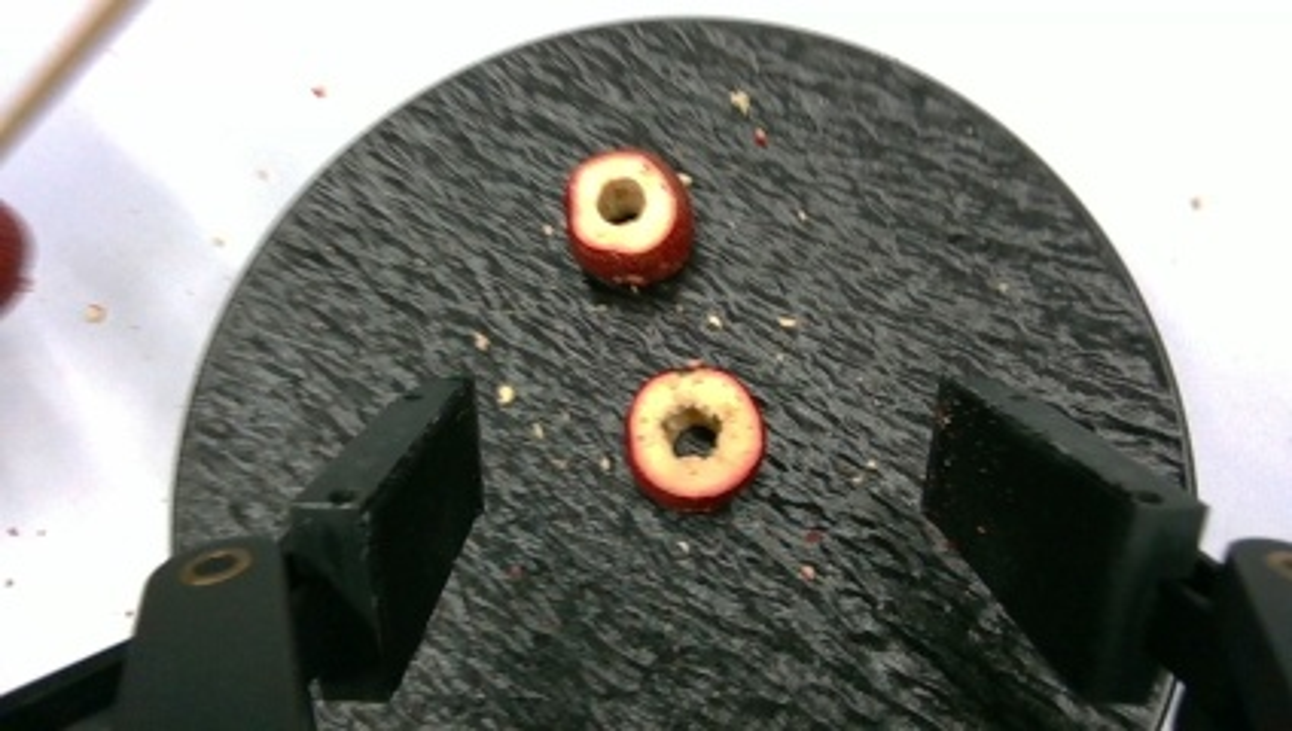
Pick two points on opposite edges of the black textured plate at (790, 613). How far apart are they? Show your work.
Actual size: about 20.7 cm
Edges: (205, 374), (1168, 374)
Apparent size = 1168 - 205 = 963 px
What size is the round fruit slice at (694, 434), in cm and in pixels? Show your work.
Actual size: about 2.8 cm
Edges: (694, 370), (694, 510)
Apparent size = 510 - 370 = 140 px
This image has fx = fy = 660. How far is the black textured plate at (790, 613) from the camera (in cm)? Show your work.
Depth = focal length * actual size / apparent size = 660 * 20.7 / 963 = 14.2 cm
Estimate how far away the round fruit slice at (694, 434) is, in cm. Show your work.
Depth = focal length * actual size / apparent size = 660 * 2.8 / 140 = 13.2 cm
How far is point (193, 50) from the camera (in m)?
0.219
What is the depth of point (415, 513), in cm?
7.7
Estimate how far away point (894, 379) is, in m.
0.144
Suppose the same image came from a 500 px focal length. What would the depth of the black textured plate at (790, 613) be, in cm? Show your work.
Depth = focal length * actual size / apparent size = 500 * 20.7 / 963 = 10.7 cm
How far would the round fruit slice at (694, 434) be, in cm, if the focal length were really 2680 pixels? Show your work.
Depth = focal length * actual size / apparent size = 2680 * 2.8 / 140 = 53.6 cm
